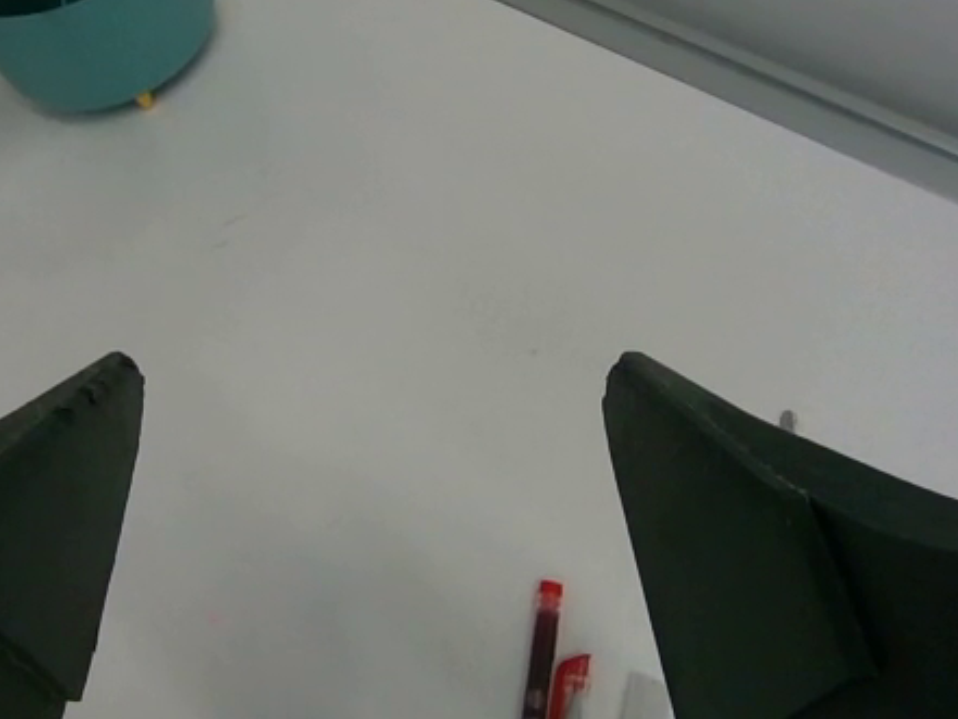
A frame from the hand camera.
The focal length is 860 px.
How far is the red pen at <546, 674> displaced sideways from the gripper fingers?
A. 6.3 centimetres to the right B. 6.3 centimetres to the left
A. 6.3 centimetres to the right
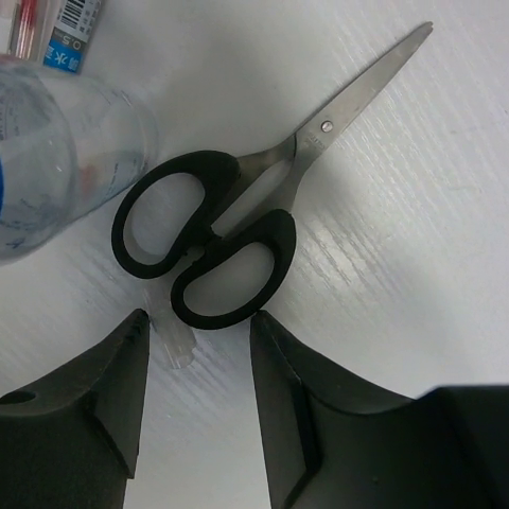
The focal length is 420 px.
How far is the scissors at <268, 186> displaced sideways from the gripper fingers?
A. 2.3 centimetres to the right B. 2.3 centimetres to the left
A. 2.3 centimetres to the right
